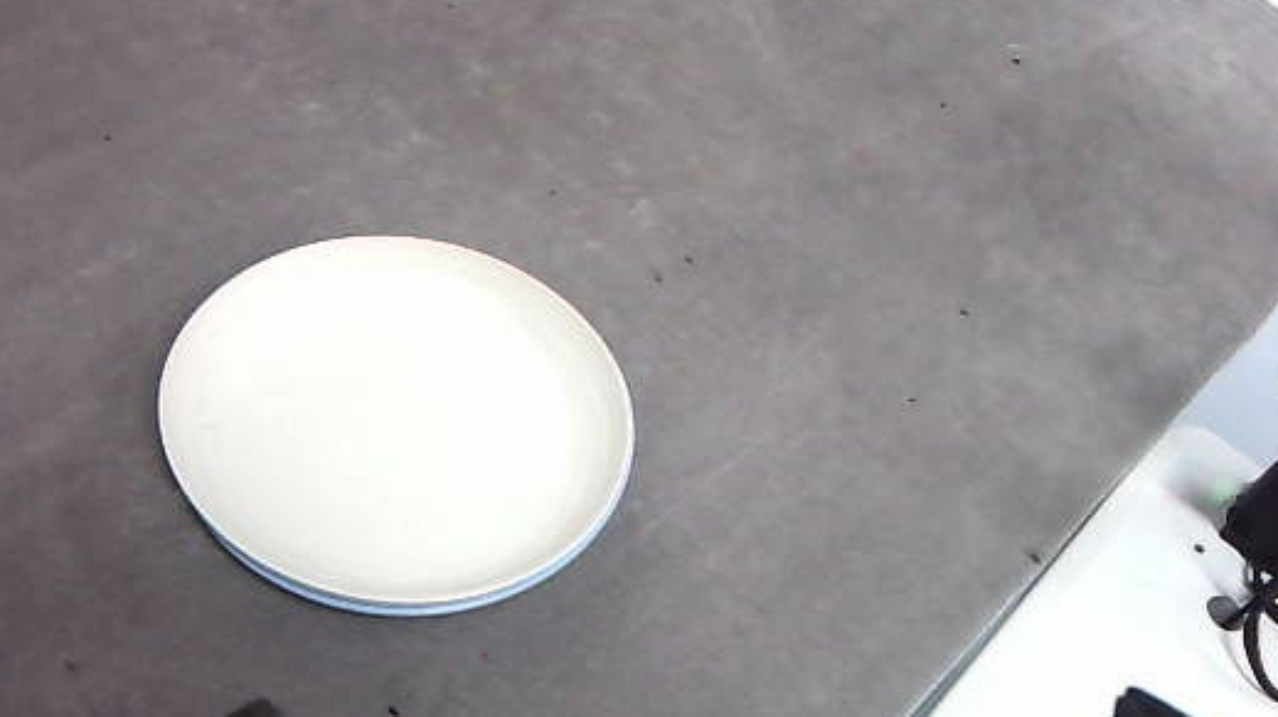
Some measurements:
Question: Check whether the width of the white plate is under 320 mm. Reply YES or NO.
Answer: YES

